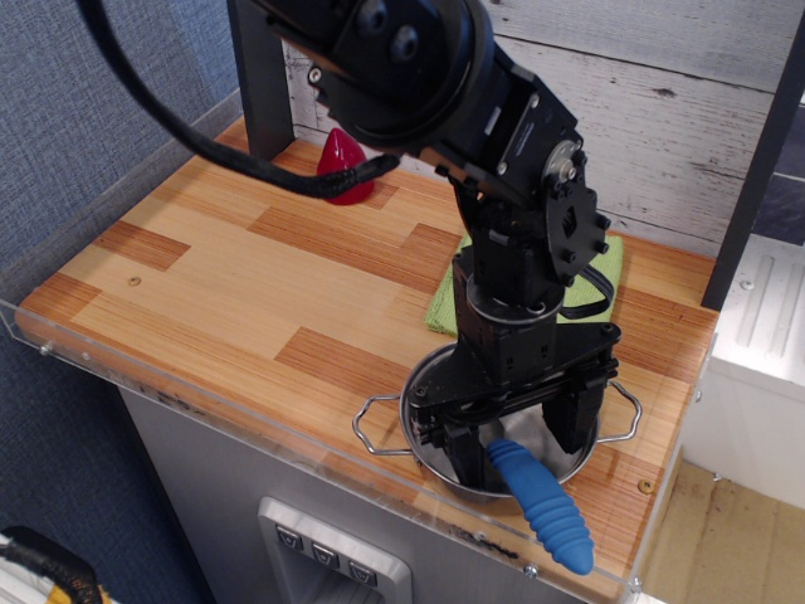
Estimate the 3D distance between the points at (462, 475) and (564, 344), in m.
0.08
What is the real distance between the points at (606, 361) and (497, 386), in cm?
6.3
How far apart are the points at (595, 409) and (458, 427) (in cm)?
7.1
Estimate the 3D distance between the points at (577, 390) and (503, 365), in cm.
4.8
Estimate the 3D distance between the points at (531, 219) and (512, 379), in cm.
7.7
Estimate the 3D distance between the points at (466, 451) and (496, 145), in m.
0.16
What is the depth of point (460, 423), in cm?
33.7
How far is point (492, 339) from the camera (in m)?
0.31
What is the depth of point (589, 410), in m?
0.36
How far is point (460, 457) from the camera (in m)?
0.35
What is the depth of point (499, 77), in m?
0.23
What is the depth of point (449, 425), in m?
0.34
